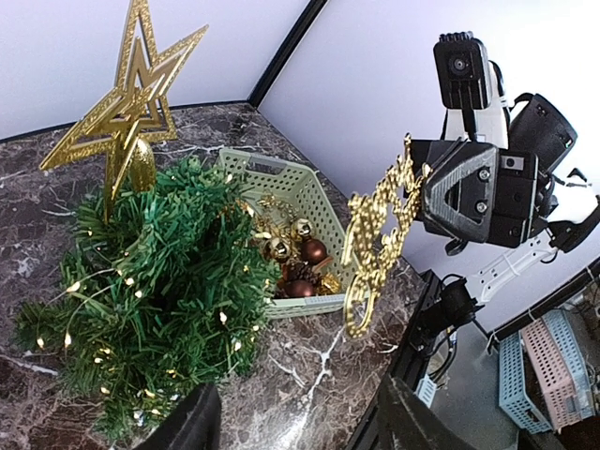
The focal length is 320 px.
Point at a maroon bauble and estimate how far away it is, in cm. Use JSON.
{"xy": [313, 250], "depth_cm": 56.4}
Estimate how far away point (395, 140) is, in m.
0.784
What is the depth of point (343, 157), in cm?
87.9
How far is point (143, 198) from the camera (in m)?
0.131
